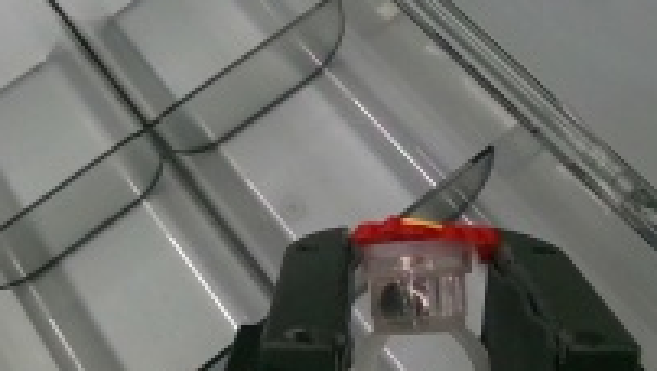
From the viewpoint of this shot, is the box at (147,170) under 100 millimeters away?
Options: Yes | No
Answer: No
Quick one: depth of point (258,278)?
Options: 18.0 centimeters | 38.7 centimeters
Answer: 18.0 centimeters
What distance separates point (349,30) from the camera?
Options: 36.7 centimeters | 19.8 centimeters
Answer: 19.8 centimeters
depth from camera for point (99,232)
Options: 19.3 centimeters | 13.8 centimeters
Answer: 19.3 centimeters
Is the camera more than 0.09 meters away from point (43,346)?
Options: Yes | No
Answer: Yes
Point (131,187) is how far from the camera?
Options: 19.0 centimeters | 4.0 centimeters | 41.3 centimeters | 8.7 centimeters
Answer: 19.0 centimeters
